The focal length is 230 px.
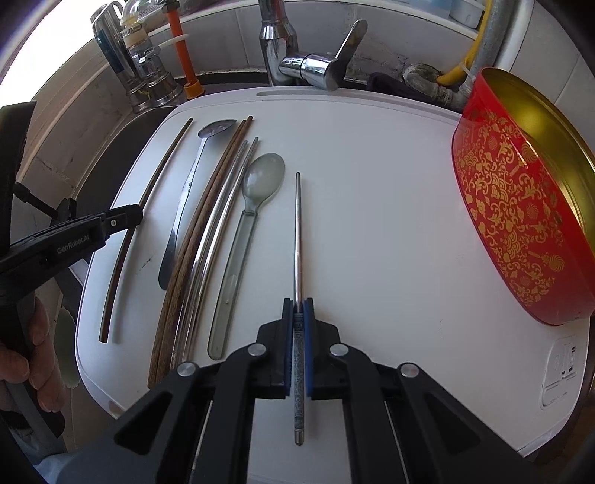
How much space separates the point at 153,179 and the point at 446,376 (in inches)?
11.63

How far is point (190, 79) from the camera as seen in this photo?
0.27 meters

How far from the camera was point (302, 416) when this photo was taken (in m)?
0.10

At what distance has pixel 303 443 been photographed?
102 millimetres

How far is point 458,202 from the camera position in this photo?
15.1 centimetres

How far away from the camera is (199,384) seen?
0.06m

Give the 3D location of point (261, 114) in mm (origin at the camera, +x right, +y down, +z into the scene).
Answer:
(-40, -137, 204)

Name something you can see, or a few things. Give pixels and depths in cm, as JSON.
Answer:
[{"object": "steel spoon", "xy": [215, 128], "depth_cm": 19.1}, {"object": "grey plastic spoon", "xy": [260, 178], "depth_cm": 17.0}, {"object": "tap", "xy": [297, 63], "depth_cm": 19.4}, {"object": "white board", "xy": [372, 194], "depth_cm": 15.9}, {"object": "metal chopstick", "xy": [298, 231], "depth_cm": 15.0}]

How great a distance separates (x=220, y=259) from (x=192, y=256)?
0.074ft

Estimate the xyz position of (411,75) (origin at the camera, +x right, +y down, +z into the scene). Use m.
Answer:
(0.166, -0.256, 0.235)

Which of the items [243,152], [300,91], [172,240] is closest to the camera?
[172,240]

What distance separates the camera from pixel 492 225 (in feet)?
0.40

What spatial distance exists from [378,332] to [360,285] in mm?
32

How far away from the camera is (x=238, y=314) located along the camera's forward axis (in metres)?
0.14

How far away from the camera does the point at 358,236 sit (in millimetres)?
148

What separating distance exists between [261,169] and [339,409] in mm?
180

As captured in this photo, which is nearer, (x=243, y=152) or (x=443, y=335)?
(x=443, y=335)

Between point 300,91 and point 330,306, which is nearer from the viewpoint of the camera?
point 330,306
